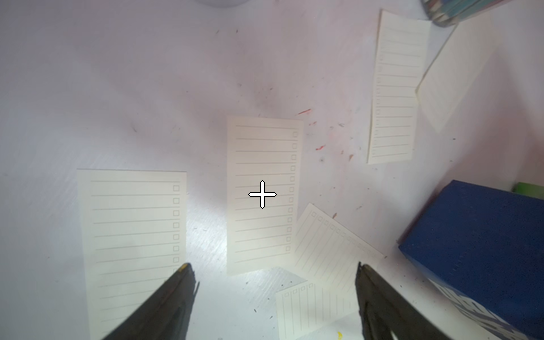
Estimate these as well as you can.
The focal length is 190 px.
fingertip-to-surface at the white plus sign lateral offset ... 0.4 inches to the left
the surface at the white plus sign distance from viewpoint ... 7.0 inches
